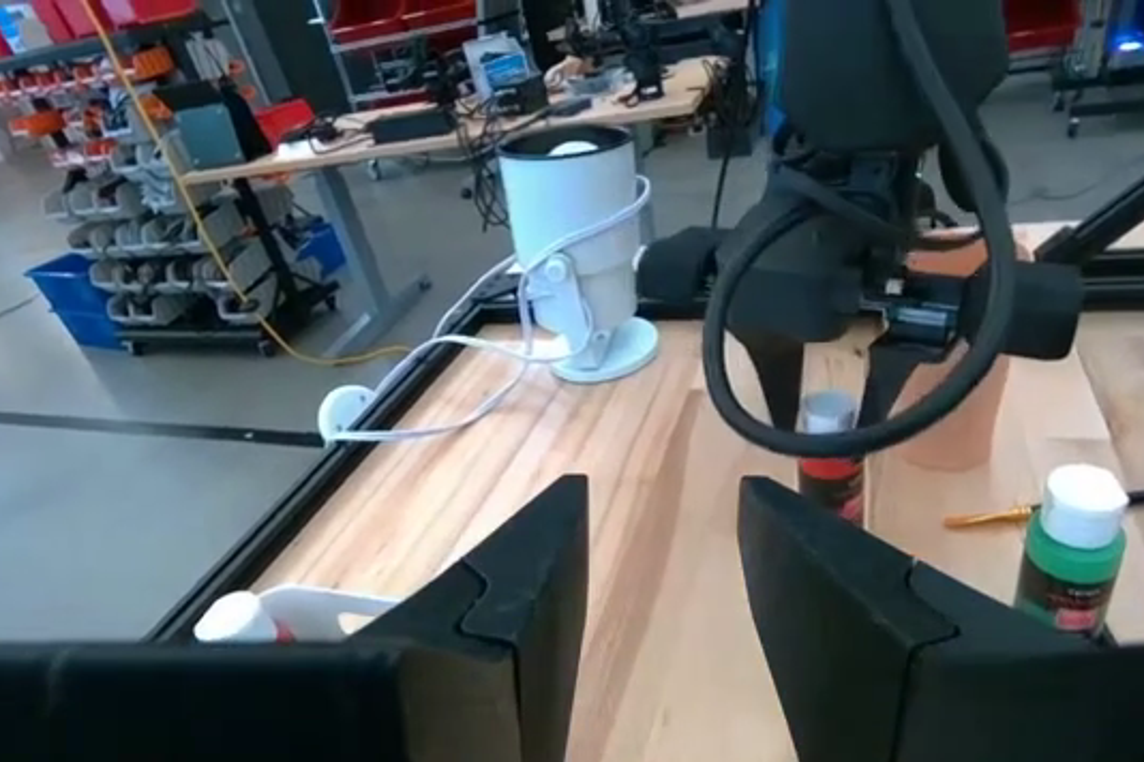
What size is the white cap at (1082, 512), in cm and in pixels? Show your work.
Physical span ≈ 3.1 cm
Edges: (1076, 546), (1092, 468)
Apparent span = √((1092 - 1076)² + (546 - 468)²) = 80 px
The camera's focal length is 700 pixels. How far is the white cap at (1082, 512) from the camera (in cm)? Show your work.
Distance from the camera = focal length · physical span / apparent span = 700 · 3.1 / 80 = 27.1 cm
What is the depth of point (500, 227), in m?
3.662
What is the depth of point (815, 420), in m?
0.337
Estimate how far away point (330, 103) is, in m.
4.809
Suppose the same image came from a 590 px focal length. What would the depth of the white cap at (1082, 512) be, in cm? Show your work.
Distance from the camera = focal length · physical span / apparent span = 590 · 3.1 / 80 = 22.9 cm
